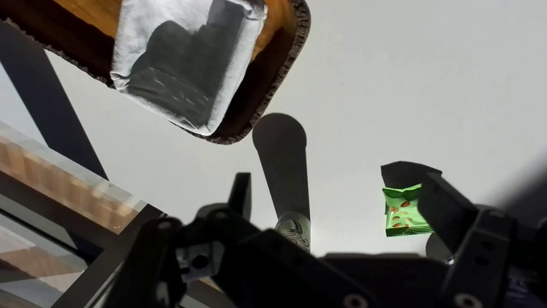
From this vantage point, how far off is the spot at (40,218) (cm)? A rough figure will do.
66 centimetres
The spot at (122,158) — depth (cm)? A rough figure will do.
60 centimetres
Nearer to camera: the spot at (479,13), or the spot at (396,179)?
the spot at (479,13)
